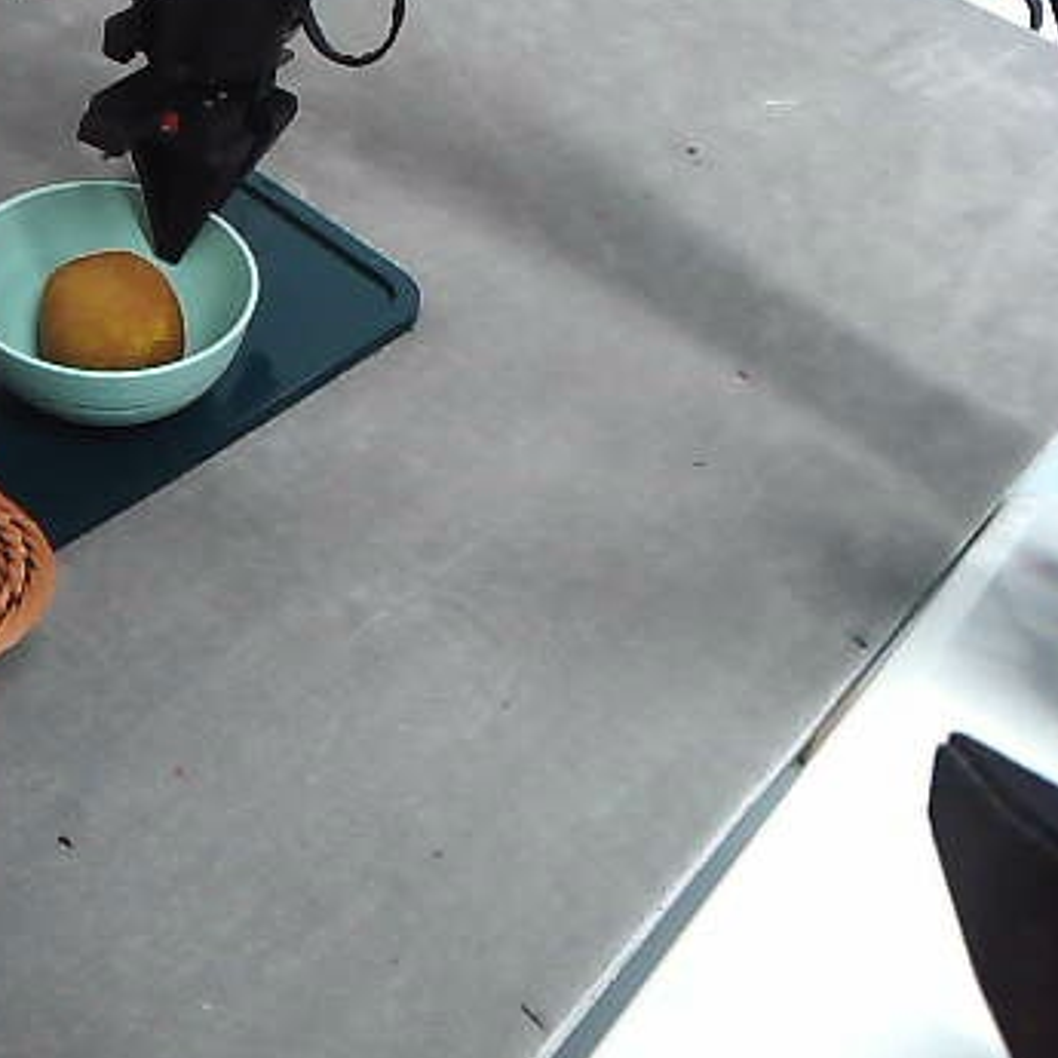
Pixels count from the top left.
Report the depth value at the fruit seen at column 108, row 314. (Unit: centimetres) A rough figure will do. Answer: That's 56 centimetres.
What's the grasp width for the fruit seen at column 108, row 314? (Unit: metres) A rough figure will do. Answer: Probably around 0.06 metres.
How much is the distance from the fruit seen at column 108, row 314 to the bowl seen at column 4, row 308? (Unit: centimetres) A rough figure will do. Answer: Looks like 6 centimetres.
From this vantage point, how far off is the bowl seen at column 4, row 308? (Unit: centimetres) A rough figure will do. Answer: I'd estimate 59 centimetres.
